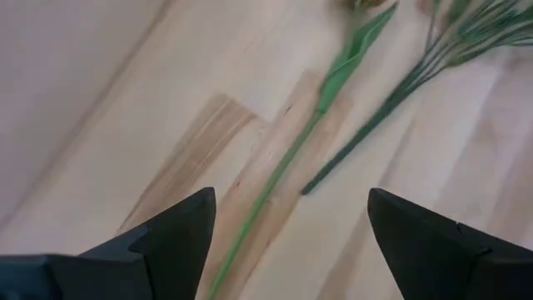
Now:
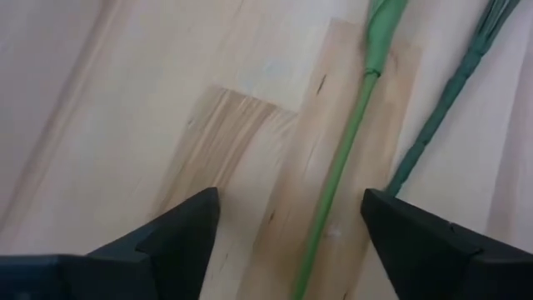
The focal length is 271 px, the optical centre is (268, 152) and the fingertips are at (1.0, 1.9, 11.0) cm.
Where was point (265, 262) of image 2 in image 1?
[225, 212]
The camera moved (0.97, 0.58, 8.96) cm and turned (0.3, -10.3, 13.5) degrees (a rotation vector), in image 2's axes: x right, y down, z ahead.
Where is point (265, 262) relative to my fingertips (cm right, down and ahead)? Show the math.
Same point in image 1: (225, 212)
Lens distortion: small
With the camera's turn undone = (225, 212) rotated by (-0.3, 10.3, -13.5) degrees = (289, 216)
Parallax in y = 216 - 262 = -46 px
Pixels from centre = 216 - 152 = 64 px
Depth = (focal length · move down - pixels from centre · move ahead) / parallax = (271 · 0.58 - 64 · 8.96) / (-46) = (157.18 - 573.44) / (-46) = -416.26 / (-46) = 9.0 cm
Right of the camera = (x - centre x) · depth / focal length = (265 - 268) · 9.0 / 271 = -0.1 cm
Down from the camera = (y - centre y) · depth / focal length = (262 - 152) · 9.0 / 271 = 3.7 cm
Offset = (right, down, depth) - fingertips = (-0.1, 3.7, 9.0) - (1.0, 1.9, 11.0) = (-1.1, 1.8, -2.0) cm
Between the fingers? maybe
